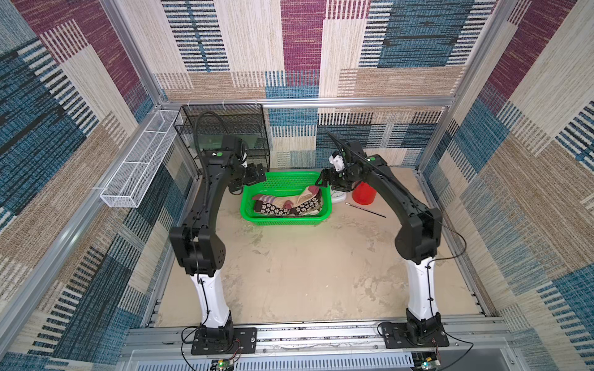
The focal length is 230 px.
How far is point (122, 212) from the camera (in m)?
0.759
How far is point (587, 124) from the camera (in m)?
0.535
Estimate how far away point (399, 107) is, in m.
1.010
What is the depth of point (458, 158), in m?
0.983
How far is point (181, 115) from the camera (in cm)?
92.8
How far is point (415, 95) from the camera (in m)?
0.959
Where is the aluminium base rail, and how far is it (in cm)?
(473, 345), 67.1 cm
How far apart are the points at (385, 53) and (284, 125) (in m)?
0.478
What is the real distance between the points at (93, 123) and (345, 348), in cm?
99.6
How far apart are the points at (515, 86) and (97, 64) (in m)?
1.228
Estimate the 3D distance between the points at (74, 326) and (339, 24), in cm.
112.7
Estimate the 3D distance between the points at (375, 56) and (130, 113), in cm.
87.4
